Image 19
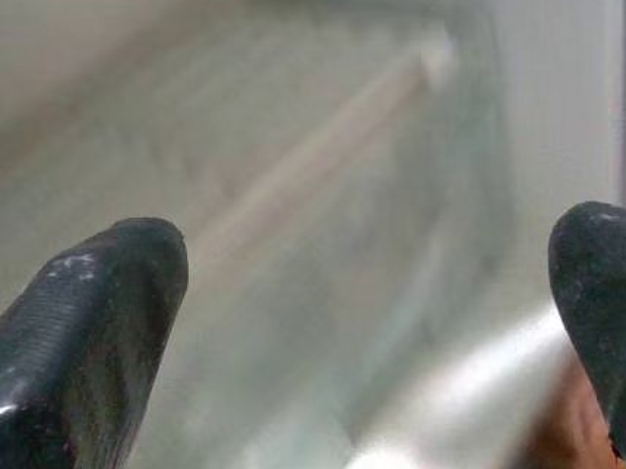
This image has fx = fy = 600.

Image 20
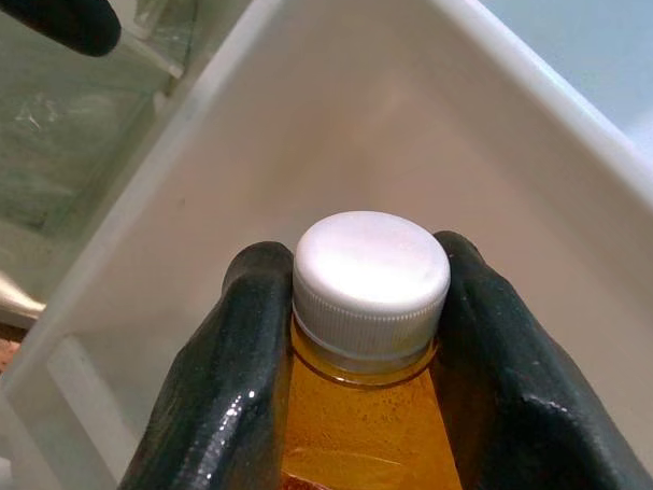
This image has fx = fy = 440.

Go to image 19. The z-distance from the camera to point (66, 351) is 65 mm.
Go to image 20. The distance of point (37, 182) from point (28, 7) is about 312 mm.
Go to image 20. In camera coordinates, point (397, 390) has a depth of 75 mm.
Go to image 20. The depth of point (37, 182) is 383 mm.
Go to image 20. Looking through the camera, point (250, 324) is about 64 mm away.
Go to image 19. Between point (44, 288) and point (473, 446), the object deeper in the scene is point (473, 446).
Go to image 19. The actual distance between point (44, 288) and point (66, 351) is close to 11 mm.
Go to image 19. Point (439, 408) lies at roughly 435 mm from the camera.
